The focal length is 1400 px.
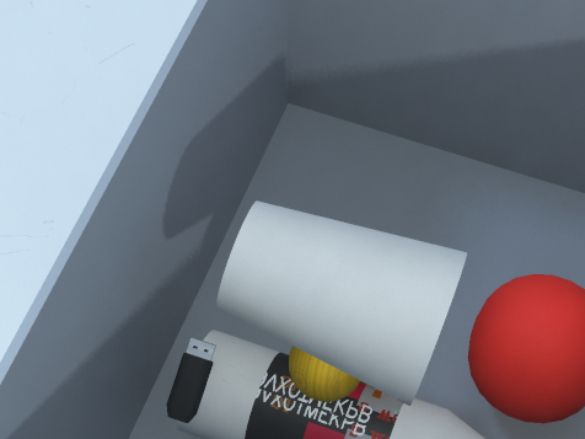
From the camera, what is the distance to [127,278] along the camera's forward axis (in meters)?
0.703

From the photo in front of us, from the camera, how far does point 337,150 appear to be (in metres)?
0.906

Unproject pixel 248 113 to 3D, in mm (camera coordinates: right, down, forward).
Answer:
(-26, -63, 836)

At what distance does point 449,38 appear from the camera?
81.5cm

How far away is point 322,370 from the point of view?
708mm

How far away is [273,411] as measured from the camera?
0.747 meters

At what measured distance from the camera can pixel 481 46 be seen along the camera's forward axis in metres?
0.810

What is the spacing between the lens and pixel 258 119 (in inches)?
34.00

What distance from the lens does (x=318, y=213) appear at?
881mm

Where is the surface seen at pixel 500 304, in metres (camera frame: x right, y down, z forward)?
(0.114, 0.046, 0.763)

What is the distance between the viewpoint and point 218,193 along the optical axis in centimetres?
82.4

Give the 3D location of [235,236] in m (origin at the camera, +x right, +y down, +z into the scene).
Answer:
(-0.036, 0.011, 0.872)
